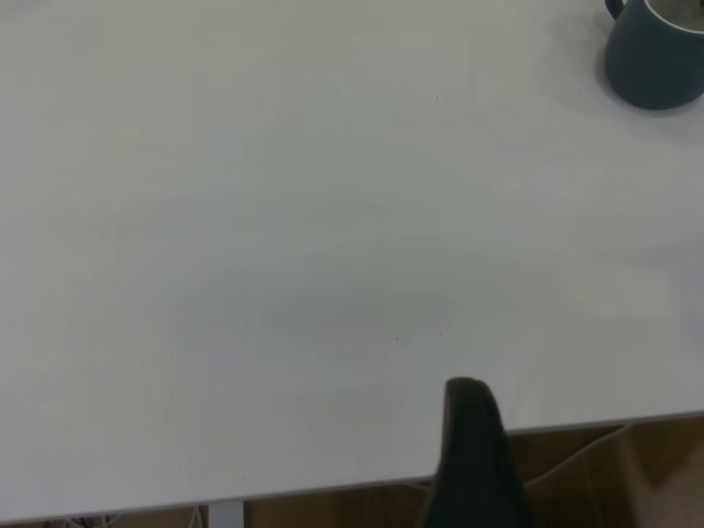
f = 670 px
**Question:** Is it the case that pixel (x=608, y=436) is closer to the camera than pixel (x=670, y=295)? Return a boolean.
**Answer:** False

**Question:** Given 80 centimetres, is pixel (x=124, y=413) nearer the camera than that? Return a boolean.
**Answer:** True

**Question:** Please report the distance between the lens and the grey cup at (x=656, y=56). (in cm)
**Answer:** ~52.3 centimetres.

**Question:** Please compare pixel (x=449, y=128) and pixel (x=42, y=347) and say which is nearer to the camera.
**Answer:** Pixel (x=42, y=347).

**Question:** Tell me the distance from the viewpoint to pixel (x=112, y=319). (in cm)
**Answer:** ~49.0 centimetres.

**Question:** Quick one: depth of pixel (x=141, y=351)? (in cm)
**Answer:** ~47.9 centimetres.

